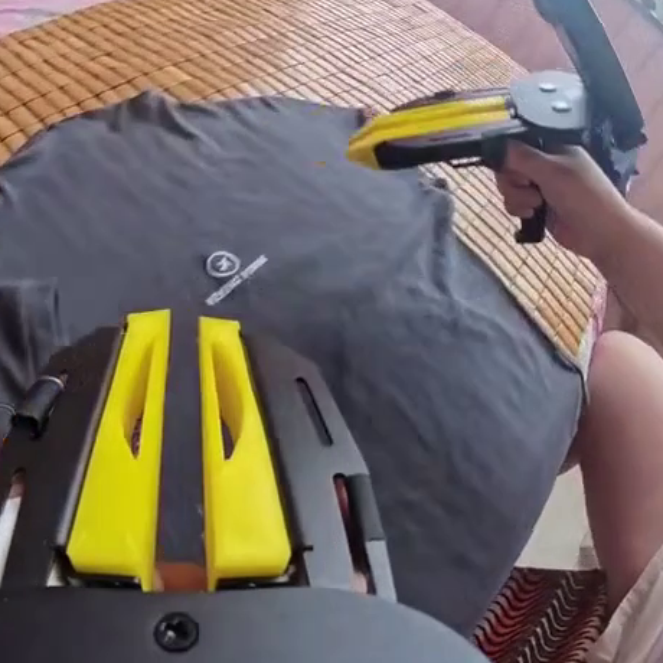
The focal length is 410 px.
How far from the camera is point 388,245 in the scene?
1.365 feet

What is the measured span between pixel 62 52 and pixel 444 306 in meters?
0.58

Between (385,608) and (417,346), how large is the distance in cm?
33.4

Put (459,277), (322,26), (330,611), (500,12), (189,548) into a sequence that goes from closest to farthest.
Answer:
(330,611) < (189,548) < (459,277) < (322,26) < (500,12)

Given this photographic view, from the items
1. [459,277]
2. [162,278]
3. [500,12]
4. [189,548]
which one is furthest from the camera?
[500,12]

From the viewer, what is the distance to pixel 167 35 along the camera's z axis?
471 millimetres

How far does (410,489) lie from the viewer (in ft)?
1.07

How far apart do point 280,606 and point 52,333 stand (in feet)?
0.94

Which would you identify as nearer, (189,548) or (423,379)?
(189,548)

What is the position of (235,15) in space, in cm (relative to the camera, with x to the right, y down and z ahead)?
(-12.2, -54.2, 56.0)

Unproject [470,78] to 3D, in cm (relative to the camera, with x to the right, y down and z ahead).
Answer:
(32.6, -50.5, 75.5)

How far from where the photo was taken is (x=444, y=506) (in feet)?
1.09

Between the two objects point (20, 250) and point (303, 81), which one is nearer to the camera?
point (20, 250)

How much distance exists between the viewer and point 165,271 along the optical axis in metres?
0.31

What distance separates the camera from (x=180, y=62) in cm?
44.7

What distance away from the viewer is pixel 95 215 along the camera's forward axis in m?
0.31

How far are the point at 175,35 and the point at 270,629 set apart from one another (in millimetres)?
676

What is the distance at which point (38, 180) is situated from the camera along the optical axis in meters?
0.29

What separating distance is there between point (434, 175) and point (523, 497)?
389 millimetres

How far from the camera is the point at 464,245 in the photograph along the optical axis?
0.47 m

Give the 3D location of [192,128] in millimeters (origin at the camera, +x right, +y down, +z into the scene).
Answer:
(-139, -221, 388)

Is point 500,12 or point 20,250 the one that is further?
point 500,12

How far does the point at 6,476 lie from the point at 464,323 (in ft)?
1.35
